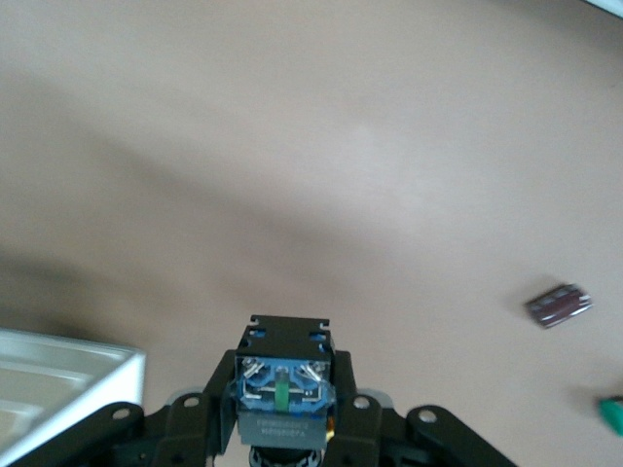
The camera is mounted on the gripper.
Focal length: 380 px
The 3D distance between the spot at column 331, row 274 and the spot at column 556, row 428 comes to 317 millimeters.
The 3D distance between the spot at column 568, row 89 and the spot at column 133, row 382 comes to 585 millimeters.
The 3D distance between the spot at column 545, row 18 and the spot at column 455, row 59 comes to 96 millimeters.
